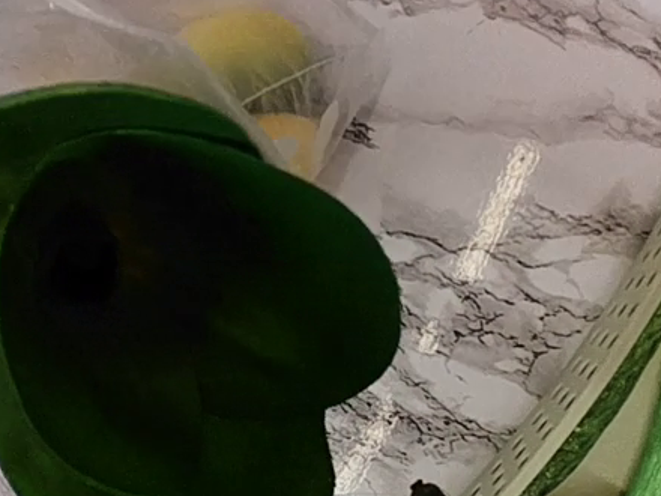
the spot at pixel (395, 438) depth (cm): 25.2
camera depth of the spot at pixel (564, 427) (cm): 16.1
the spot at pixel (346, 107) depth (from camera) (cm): 27.5
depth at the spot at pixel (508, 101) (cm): 25.6
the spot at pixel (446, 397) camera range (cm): 24.9
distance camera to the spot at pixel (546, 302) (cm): 24.2
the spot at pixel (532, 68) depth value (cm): 25.4
